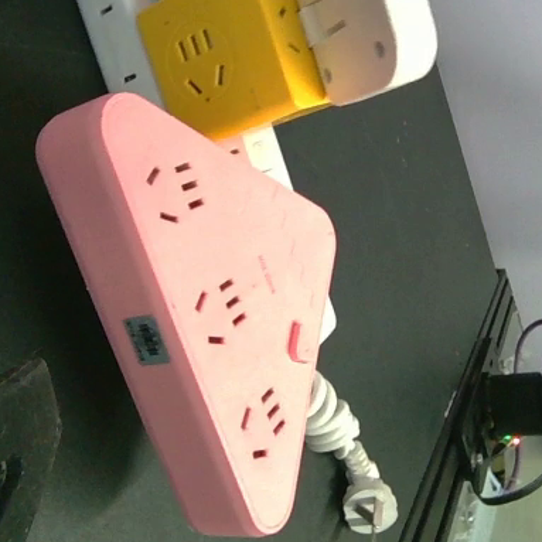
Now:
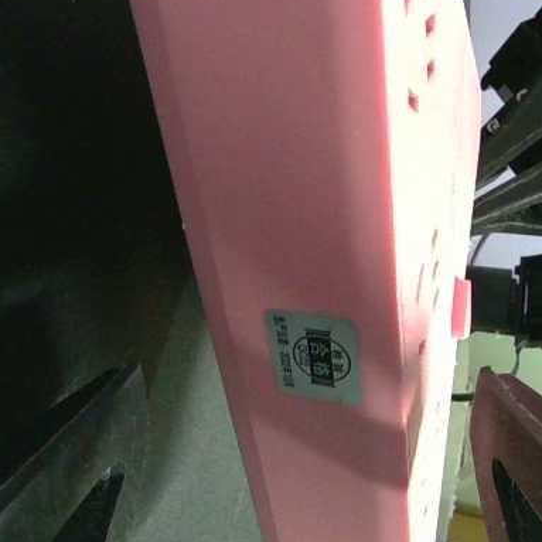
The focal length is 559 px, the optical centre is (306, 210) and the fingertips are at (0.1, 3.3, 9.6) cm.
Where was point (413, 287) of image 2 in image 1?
[191, 300]
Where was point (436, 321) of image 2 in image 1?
[242, 334]
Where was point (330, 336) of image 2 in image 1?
[147, 325]
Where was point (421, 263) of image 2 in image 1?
[201, 291]
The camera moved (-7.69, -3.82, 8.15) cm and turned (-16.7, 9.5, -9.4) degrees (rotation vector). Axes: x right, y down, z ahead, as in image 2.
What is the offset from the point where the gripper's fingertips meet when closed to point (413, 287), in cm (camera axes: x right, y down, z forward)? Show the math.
In image 1: (191, 300)
Lens distortion: small
With the camera's turn undone = (191, 300) rotated by (16.7, -9.5, 9.4) degrees = (89, 108)
Parallax in x = 89 − 413 = -324 px
Pixels from centre = 89 − 306 = -217 px
Depth = (focal length × move right − pixels from centre × move ahead) / parallax = (559 × (-7.69) − (-217) × 8.15) / (-324) = (-4298.71 − (-1768.55)) / (-324) = -2530.16 / (-324) = 7.8 cm
Right of the camera = (x − centre x) × depth / focal length = (413 − 306) × 7.8 / 559 = 1.5 cm
Down from the camera = (y − centre y) × depth / focal length = (287 − 210) × 7.8 / 559 = 1.1 cm
From the fingertips = (right, down, depth) − fingertips = (1.5, 1.1, 7.8) − (0.1, 3.3, 9.6) = (1.4, -2.2, -1.8) cm
Is that point where the fingertips would close? no
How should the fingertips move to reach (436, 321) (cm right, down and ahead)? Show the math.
In image 1: (242, 334)
Lens distortion: small
With the camera's turn undone = (242, 334) rotated by (16.7, -9.5, 9.4) degrees = (141, 151)
Parallax in x = 141 − 436 = -295 px
Pixels from centre = 141 − 306 = -165 px
Depth = (focal length × move right − pixels from centre × move ahead) / parallax = (559 × (-7.69) − (-165) × 8.15) / (-295) = (-4298.71 − (-1344.75)) / (-295) = -2953.96 / (-295) = 10.0 cm
Right of the camera = (x − centre x) × depth / focal length = (436 − 306) × 10.0 / 559 = 2.3 cm
Down from the camera = (y − centre y) × depth / focal length = (321 − 210) × 10.0 / 559 = 2.0 cm
From the fingertips = (right, down, depth) − fingertips = (2.3, 2.0, 10.0) − (0.1, 3.3, 9.6) = (2.2, -1.3, 0.4) cm
Is that point where the fingertips would close? maybe
